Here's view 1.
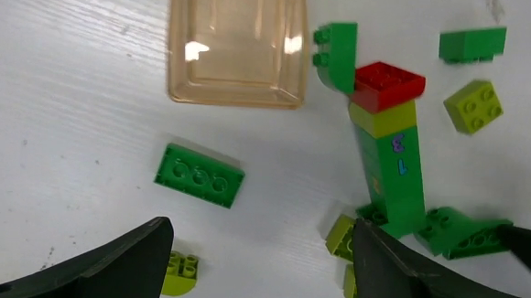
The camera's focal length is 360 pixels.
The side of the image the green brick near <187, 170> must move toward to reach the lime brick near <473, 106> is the right.
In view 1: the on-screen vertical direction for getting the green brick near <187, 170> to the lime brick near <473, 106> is up
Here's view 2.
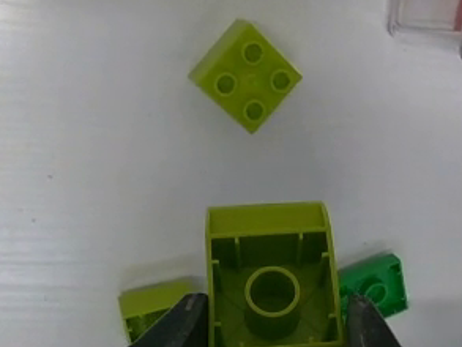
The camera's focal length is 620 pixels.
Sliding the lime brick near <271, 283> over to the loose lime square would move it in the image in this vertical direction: up.
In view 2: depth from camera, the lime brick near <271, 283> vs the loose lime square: closer
